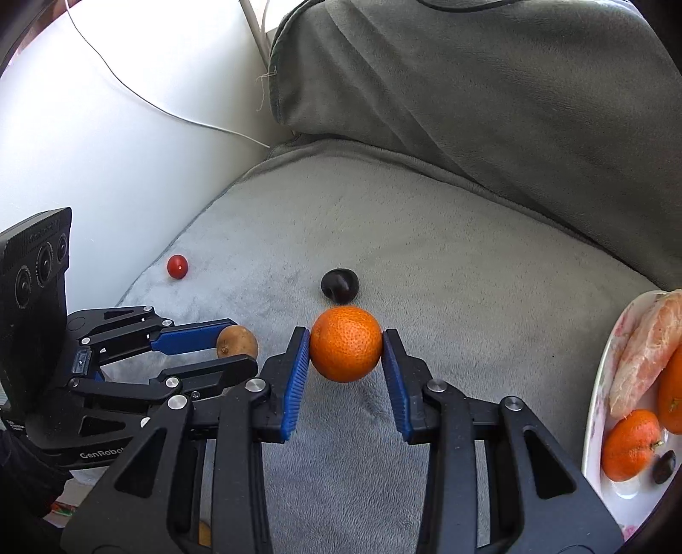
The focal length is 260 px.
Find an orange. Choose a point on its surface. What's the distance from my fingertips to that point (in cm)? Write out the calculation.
Where the fingertips would meet: pixel (344, 341), depth ≈ 12.9 cm
Orange: pixel (345, 343), depth ≈ 10.6 cm
Ahead = object depth - fingertip depth = 10.6 - 12.9 = -2.3 cm
Right of the fingertips ≈ 0.0 cm
Down from the fingertips ≈ -0.6 cm
Total distance = √(ahead² + right² + down²) = √((-2.3)² + 0.0² + (-0.6)²) = 2.4 cm
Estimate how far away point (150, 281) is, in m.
0.25
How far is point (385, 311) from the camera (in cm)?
16.4
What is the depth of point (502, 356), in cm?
12.5
